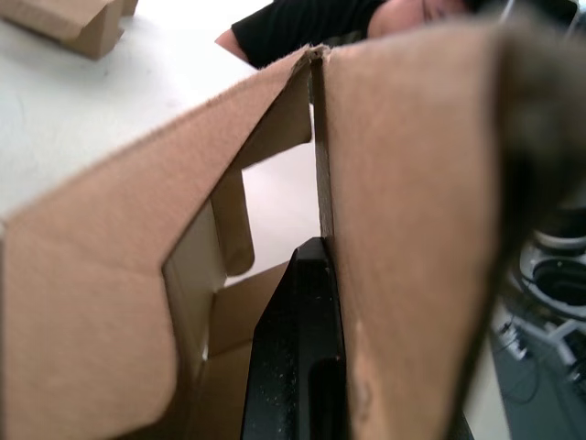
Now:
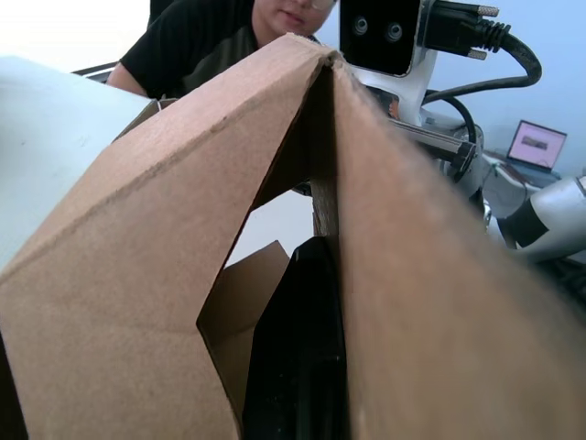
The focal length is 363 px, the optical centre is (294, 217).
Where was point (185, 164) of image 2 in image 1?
moved
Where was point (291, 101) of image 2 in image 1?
moved
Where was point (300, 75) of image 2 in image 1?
moved
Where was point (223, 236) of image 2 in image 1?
moved
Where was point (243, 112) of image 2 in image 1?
moved
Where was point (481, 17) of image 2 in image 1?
out of view
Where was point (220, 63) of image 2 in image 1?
hidden
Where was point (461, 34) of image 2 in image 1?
out of view
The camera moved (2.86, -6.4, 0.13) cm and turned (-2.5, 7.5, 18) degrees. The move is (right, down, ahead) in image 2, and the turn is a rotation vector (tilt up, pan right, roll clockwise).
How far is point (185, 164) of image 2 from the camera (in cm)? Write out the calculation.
In image 1: it moved, so can't triangulate
Depth by eye ~ 5.4 cm
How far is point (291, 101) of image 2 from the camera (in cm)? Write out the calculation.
In image 1: it moved, so can't triangulate
Depth by eye ~ 5.6 cm
